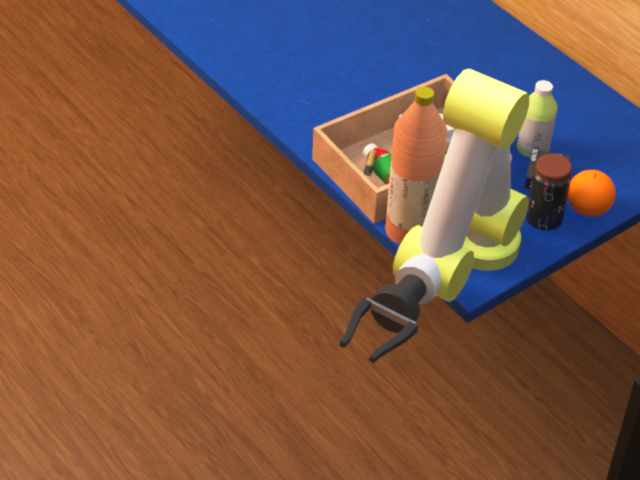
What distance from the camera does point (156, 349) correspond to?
3234 millimetres

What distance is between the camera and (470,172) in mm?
2275

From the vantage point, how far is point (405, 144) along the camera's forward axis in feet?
7.87

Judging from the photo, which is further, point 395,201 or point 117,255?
point 117,255

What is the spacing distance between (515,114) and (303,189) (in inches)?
56.17

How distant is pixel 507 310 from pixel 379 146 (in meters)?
0.77

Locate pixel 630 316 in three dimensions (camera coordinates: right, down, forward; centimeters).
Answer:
(68.3, 16.8, 322.9)

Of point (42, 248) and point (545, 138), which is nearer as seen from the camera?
point (545, 138)

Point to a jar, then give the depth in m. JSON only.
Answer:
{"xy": [549, 192], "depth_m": 2.522}

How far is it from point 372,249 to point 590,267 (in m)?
0.52

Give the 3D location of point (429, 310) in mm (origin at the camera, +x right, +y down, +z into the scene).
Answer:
(249, 160, 3340)

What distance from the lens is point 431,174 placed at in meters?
2.44

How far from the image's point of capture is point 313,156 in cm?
270.2

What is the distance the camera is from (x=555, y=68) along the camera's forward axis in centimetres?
292.0

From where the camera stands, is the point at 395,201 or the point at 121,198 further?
the point at 121,198

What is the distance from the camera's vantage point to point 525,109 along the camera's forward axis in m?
2.26

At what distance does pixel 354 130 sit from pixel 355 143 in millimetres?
34

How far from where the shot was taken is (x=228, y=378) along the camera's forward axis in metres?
3.18
